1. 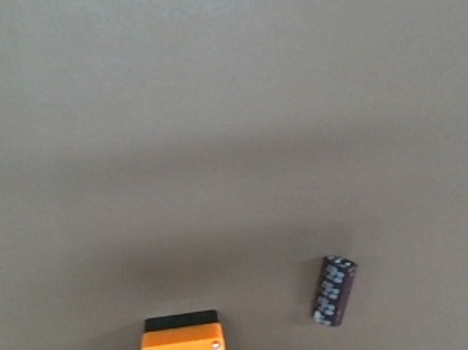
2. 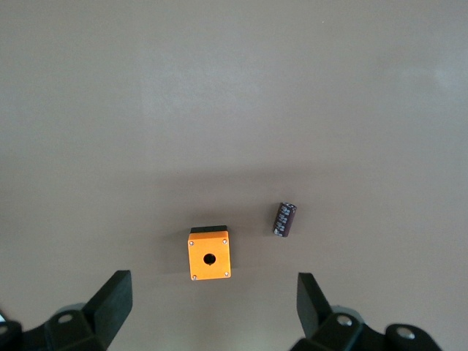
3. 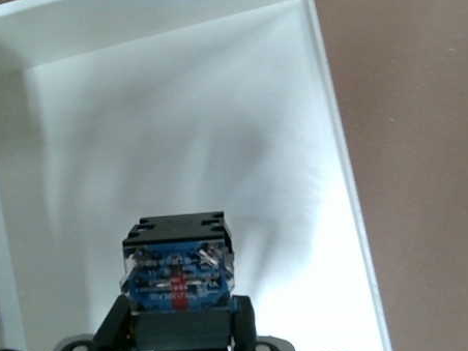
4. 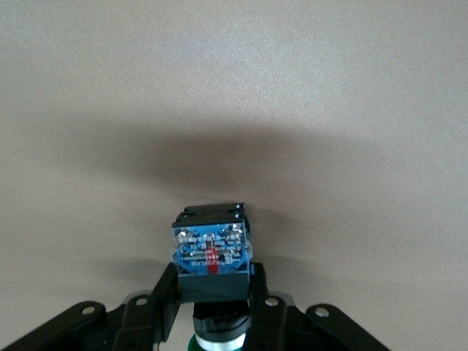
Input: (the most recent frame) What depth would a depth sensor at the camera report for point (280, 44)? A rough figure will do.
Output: ~5 inches.
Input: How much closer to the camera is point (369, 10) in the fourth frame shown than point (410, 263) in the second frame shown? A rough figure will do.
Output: 19 inches.
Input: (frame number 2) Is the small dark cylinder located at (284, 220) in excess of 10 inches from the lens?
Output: Yes.
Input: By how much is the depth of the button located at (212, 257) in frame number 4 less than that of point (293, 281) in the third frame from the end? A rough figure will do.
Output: 18 inches.
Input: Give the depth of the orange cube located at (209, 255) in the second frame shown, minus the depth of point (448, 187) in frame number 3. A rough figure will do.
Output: 9 inches.
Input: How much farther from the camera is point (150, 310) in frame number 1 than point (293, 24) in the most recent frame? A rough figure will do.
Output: 17 inches.
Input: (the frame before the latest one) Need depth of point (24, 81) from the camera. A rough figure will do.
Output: ~11 inches.
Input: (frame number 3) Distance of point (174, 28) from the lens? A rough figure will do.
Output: ~11 inches.
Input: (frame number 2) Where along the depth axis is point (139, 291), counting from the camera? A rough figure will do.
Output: ~23 inches.
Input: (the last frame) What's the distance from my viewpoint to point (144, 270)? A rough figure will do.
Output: ~7 inches.
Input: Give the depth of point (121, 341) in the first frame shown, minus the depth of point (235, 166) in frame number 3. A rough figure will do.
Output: 11 inches.
